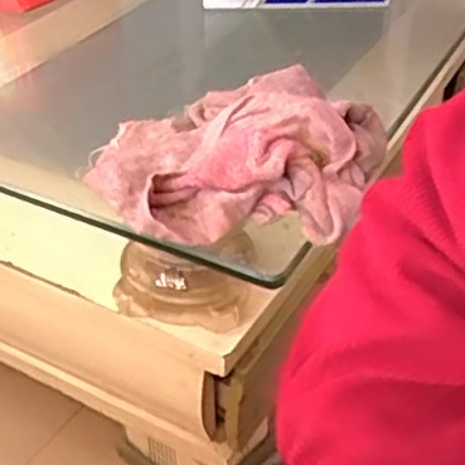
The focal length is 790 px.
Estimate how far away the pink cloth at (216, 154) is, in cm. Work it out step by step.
Opposite edges: (94, 157), (384, 157)
Physical size ~ 20.3 cm
Size in pixels = 384 - 94 = 290 px
Distance from the camera = focal length * physical size / size in pixels = 790 * 20.3 / 290 = 55.3 cm
